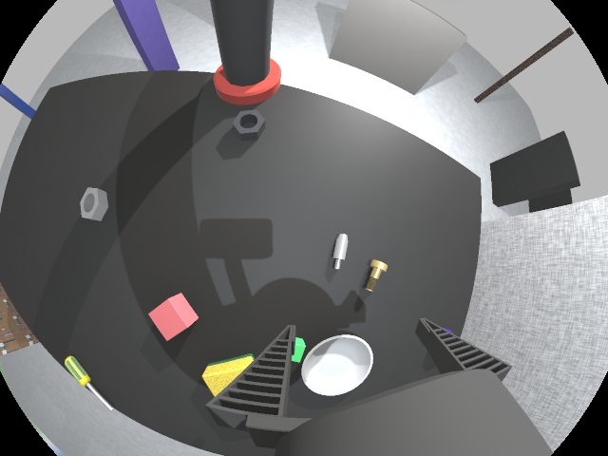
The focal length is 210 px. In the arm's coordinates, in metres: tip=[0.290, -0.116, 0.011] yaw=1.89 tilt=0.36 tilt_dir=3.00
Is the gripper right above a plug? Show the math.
Plug: pixel (340, 249)
Spot straight below the gripper: (320, 297)
Error right in the picture: about 0.016 m
Error up in the picture: about 0.052 m
Picture right, in the arm's axes = (cos(yaw), sin(yaw)) = (cos(1.89), sin(1.89)) = (-0.314, 0.949)
Picture up, in the arm's axes = (-sin(yaw), cos(yaw)) = (-0.949, -0.314)
Move = error right * picture right + error up * picture up = 0.016 * (-0.314, 0.949) + 0.052 * (-0.949, -0.314) = (-0.054, -0.001) m
Target = tip + move = (0.290, -0.116) + (-0.054, -0.001) = (0.236, -0.117) m
Distance to move = sqrt((-0.054)^2 + (-0.001)^2) = 0.054 m
Lined up (within 0.02 m)? 0.054 >= 0.02, so no
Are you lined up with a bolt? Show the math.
Bolt: pixel (375, 274)
Spot straight below the gripper: (320, 297)
Error right in the picture: about 0.057 m
Error up in the picture: about 0.025 m
Picture right, in the arm's axes = (cos(yaw), sin(yaw)) = (cos(1.89), sin(1.89)) = (-0.314, 0.949)
Picture up, in the arm's axes = (-sin(yaw), cos(yaw)) = (-0.949, -0.314)
Move = error right * picture right + error up * picture up = 0.057 * (-0.314, 0.949) + 0.025 * (-0.949, -0.314) = (-0.042, 0.046) m
Target = tip + move = (0.290, -0.116) + (-0.042, 0.046) = (0.248, -0.070) m
Distance to move = sqrt((-0.042)^2 + 0.046^2) = 0.062 m
Lined up (within 0.02 m)? 0.062 >= 0.02, so no
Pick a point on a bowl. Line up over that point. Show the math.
Bowl: pixel (337, 365)
Spot straight below the gripper: (320, 297)
Error right in the picture: about 0.023 m
Error up in the picture: about -0.083 m
Picture right, in the arm's axes = (cos(yaw), sin(yaw)) = (cos(1.89), sin(1.89)) = (-0.314, 0.949)
Picture up, in the arm's axes = (-sin(yaw), cos(yaw)) = (-0.949, -0.314)
Move = error right * picture right + error up * picture up = 0.023 * (-0.314, 0.949) + (-0.083) * (-0.949, -0.314) = (0.072, 0.048) m
Target = tip + move = (0.290, -0.116) + (0.072, 0.048) = (0.362, -0.068) m
Distance to move = sqrt(0.072^2 + 0.048^2) = 0.087 m
Already lined up (within 0.02 m)? 0.087 >= 0.02, so no
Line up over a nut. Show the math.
Nut: pixel (249, 119)
Spot straight below the gripper: (320, 297)
Error right in the picture: about -0.088 m
Error up in the picture: about 0.198 m
Picture right, in the arm's axes = (cos(yaw), sin(yaw)) = (cos(1.89), sin(1.89)) = (-0.314, 0.949)
Picture up, in the arm's axes = (-sin(yaw), cos(yaw)) = (-0.949, -0.314)
Move = error right * picture right + error up * picture up = -0.088 * (-0.314, 0.949) + 0.198 * (-0.949, -0.314) = (-0.160, -0.146) m
Target = tip + move = (0.290, -0.116) + (-0.160, -0.146) = (0.130, -0.262) m
Distance to move = sqrt((-0.160)^2 + (-0.146)^2) = 0.217 m
Already lined up (within 0.02 m)? 0.217 >= 0.02, so no
